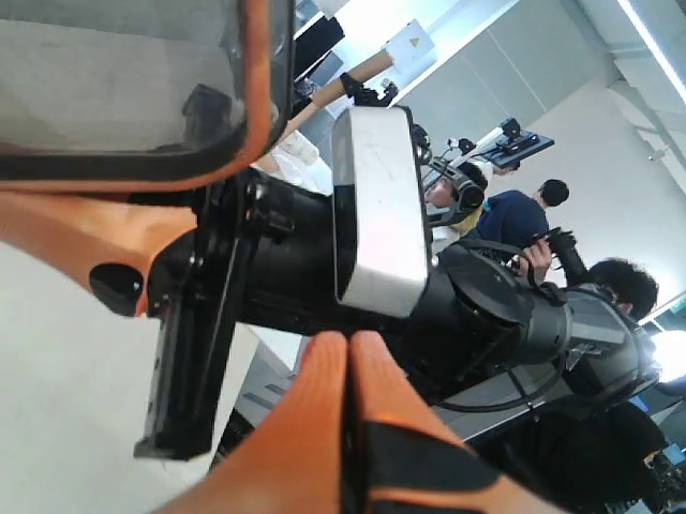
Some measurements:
Which is at less depth: point (473, 71) or point (356, 397)?
a. point (356, 397)
b. point (473, 71)
=> a
Depth estimate for point (93, 326), please.
a. 0.42 m
b. 0.61 m
=> b
Order point (72, 320) and point (549, 15) by distance to the camera: which is closest?
a. point (549, 15)
b. point (72, 320)
=> b
What's the range from the camera to point (307, 497)?
a. 0.06 m
b. 0.09 m
=> a
Along the viewing direction, how far away is point (676, 195)?
a. 5.31 m
b. 2.74 m
=> a
What is the distance between point (549, 15) and point (356, 397), measured point to point?
a. 5.90 m
b. 0.61 m
c. 1.30 m
d. 2.77 m
=> a
Point (676, 195) to point (473, 71), how far?
a. 0.51 m
b. 2.37 m
c. 5.12 m
d. 1.10 m
=> b
